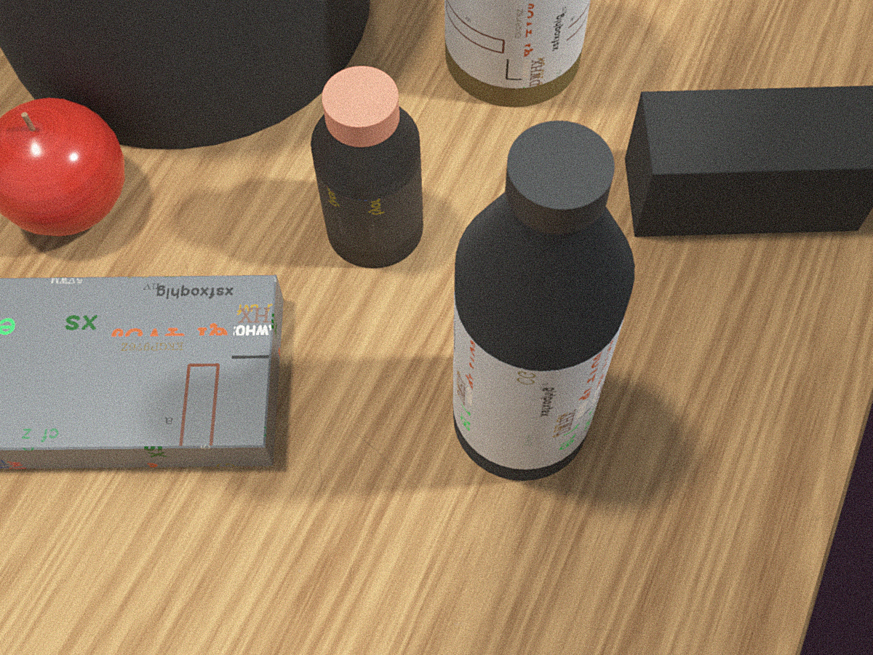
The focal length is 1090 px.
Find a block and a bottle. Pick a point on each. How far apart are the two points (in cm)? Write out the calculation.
Block: at (751, 161), depth ≈ 46.7 cm
Bottle: at (368, 169), depth ≈ 44.0 cm
Difference in the image plane ≈ 16.3 cm
Depth difference = 46.7 − 44.0 = 2.7 cm
Distance = √(difference in the image plane² + depth difference²) = √(16.3² + 2.7²) = 16.5 cm
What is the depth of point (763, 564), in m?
0.441
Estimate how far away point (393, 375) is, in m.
0.480
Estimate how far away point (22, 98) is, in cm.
55.1
